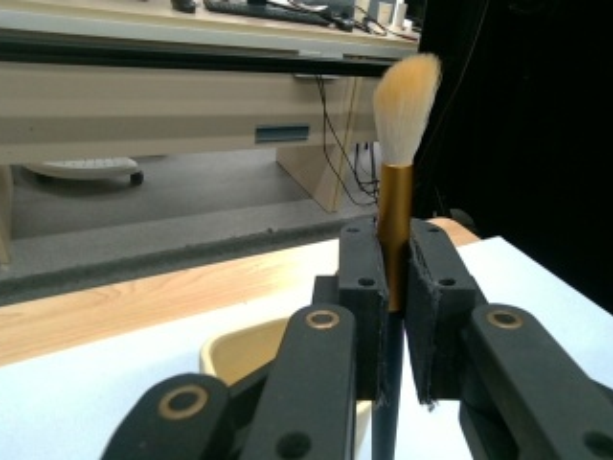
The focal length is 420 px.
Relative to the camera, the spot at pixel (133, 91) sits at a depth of 1.23 m.
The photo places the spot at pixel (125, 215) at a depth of 1.59 m.
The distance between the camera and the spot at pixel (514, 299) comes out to 0.47 m.
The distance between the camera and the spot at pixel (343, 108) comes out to 1.56 m.
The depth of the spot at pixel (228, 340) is 0.25 m.
